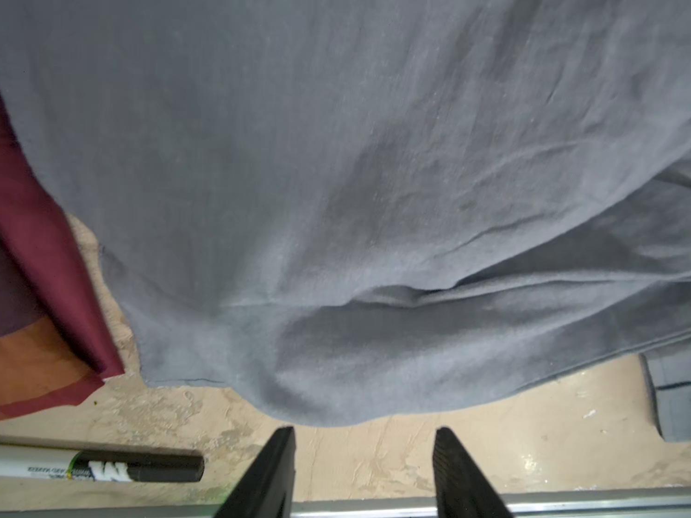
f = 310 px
If the arm jogs its gripper a bit to the right in the camera image, does that move it toward or away from the marker seen at (1, 459)?
[A] away from
[B] toward
A
Should the camera pan left to bring the marker seen at (1, 459) to the centre of the shot?
[A] no
[B] yes
B
